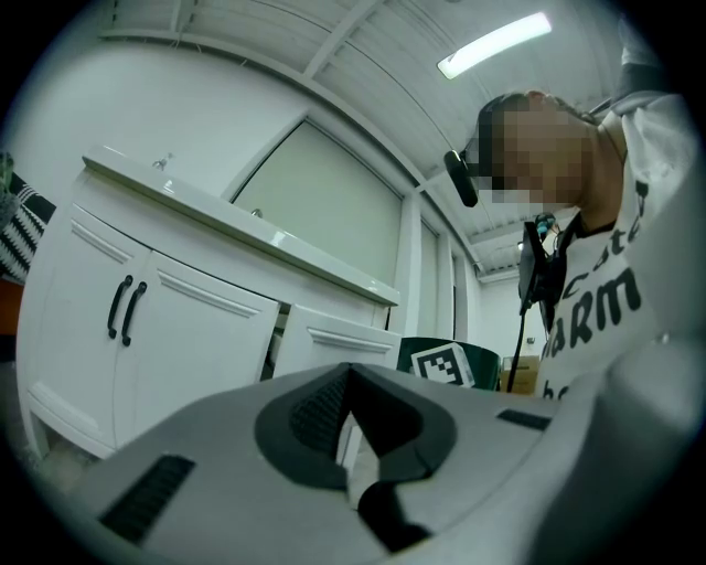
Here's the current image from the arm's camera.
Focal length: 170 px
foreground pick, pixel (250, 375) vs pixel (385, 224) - Pixel (250, 375)
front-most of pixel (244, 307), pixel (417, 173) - Pixel (244, 307)
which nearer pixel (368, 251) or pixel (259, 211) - Pixel (259, 211)
